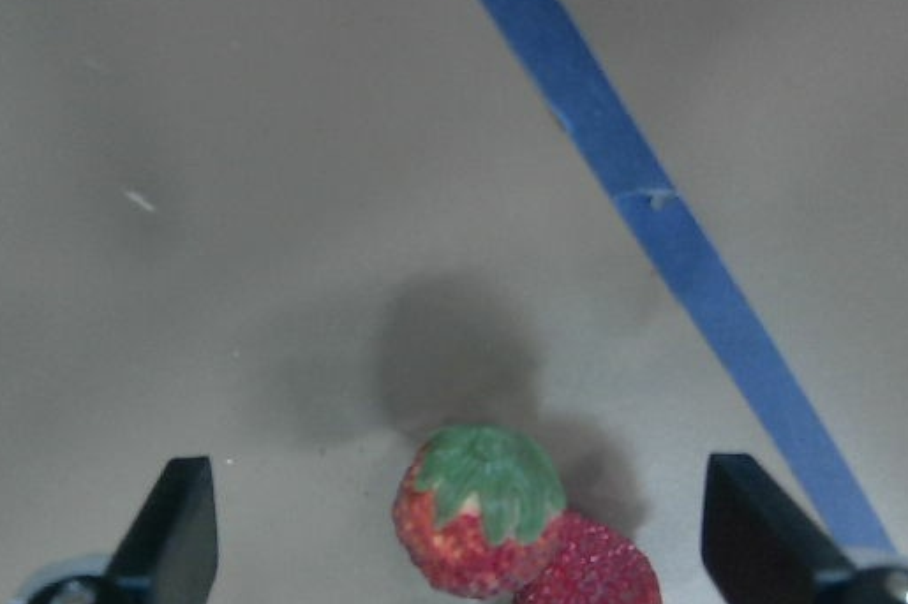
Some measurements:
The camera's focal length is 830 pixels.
How far are the gripper fingertips from the strawberry at <478, 504>, in millimeters? Answer: 12 mm.
